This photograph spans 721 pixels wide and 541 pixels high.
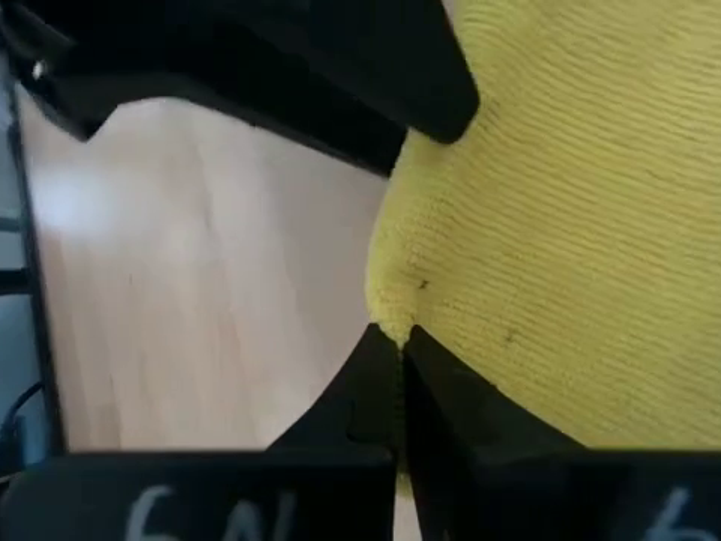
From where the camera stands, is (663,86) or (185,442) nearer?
(663,86)

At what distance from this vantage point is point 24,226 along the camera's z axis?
0.436 m

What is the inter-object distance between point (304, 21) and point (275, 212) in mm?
161

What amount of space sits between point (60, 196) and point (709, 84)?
43.7cm

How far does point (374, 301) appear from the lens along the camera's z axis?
3.99 inches

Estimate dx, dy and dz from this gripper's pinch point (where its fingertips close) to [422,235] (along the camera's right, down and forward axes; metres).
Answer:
(0.003, -0.026, -0.006)

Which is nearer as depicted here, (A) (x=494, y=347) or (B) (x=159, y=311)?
(A) (x=494, y=347)

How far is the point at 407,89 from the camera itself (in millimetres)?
83

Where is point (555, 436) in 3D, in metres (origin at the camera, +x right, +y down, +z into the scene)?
(0.024, 0.021, 0.061)

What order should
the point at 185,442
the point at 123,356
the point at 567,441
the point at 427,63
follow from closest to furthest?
the point at 567,441, the point at 427,63, the point at 185,442, the point at 123,356

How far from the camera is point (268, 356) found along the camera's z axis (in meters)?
0.236

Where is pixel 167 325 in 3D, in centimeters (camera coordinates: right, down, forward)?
(-11.7, 3.3, 29.6)

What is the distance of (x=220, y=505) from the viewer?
0.036 m

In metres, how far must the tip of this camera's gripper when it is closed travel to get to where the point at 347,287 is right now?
0.095

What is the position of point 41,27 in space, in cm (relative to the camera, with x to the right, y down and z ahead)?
(-6.4, -4.9, 9.8)

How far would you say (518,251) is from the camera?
0.106m

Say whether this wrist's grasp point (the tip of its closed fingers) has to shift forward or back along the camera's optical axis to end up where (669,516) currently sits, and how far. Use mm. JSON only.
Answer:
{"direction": "back", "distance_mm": 73}

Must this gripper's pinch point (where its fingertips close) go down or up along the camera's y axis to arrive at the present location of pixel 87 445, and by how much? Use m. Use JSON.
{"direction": "down", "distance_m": 0.118}

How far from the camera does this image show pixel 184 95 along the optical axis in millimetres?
108

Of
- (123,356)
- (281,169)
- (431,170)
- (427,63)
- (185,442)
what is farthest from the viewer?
(123,356)

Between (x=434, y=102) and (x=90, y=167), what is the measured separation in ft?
1.148

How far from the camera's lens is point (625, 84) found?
0.102 m

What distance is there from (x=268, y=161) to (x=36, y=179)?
31.9cm

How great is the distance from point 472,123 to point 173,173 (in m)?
0.227

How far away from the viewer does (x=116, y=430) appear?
346 mm

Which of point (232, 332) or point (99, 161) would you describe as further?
point (99, 161)
